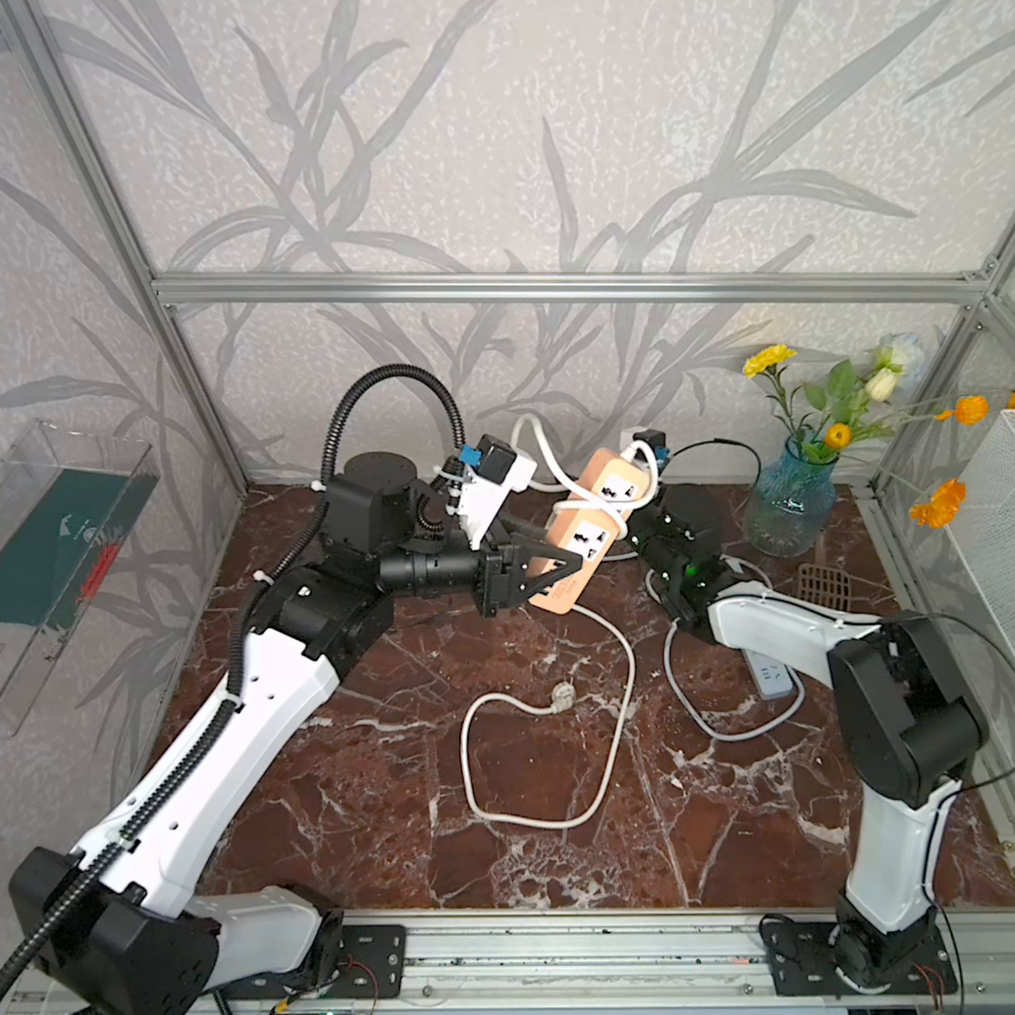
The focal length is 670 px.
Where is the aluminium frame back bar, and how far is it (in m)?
(932, 289), 0.962 m
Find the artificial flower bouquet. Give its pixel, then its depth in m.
(826, 421), 1.018 m
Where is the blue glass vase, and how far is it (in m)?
(790, 503), 1.048 m
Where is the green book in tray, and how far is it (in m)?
(47, 567), 0.686 m
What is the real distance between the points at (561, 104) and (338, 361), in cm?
50.0
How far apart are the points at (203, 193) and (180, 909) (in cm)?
84.8
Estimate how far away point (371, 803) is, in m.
0.868
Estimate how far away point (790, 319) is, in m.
1.032
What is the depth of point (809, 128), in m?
0.831
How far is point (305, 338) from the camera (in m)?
1.045
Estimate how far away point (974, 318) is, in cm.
97.9
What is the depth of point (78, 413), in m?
0.845
